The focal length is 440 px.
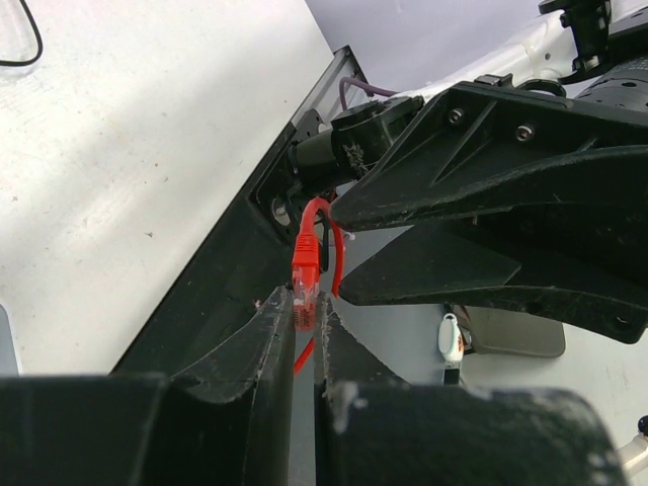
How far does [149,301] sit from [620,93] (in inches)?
11.87

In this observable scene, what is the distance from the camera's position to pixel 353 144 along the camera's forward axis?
1.390 feet

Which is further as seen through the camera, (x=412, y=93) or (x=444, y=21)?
(x=444, y=21)

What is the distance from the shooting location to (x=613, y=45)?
0.250 metres

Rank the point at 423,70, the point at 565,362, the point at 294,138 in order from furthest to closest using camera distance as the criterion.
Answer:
the point at 565,362
the point at 423,70
the point at 294,138

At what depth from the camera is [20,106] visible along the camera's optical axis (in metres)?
0.266

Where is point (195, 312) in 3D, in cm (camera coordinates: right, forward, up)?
(-10.0, 34.2, -5.4)

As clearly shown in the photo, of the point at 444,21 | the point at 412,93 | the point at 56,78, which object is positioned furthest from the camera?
the point at 444,21

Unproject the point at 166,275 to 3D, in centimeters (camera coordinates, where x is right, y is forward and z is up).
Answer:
(-11.9, 32.8, -2.5)

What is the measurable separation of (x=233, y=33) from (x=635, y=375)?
242.9 centimetres

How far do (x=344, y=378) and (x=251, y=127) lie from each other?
1.357 ft

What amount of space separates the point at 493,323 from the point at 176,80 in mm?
2259

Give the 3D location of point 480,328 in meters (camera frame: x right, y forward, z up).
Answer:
(0.823, 2.300, -0.450)

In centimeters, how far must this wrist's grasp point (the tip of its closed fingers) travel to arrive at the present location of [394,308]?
51.4

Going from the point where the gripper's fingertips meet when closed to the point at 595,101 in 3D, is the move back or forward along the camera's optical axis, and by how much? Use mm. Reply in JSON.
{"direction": "forward", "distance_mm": 43}

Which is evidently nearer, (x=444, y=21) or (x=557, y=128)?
(x=557, y=128)

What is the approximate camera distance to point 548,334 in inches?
88.38

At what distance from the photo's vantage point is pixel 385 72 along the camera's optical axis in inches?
28.11

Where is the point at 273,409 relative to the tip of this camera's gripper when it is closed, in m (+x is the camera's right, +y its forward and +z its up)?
(-0.003, -0.071, -0.011)

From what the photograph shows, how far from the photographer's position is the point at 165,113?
362 millimetres

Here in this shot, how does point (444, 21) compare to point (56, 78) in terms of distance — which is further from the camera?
point (444, 21)

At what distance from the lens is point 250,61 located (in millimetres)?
479

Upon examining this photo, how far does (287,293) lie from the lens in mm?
139

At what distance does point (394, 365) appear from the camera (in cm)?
60.7

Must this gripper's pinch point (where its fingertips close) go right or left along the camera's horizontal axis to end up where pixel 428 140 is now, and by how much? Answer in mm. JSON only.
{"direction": "right", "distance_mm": 49}

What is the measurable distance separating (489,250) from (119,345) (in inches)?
9.28

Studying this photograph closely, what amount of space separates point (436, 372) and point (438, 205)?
63.6cm
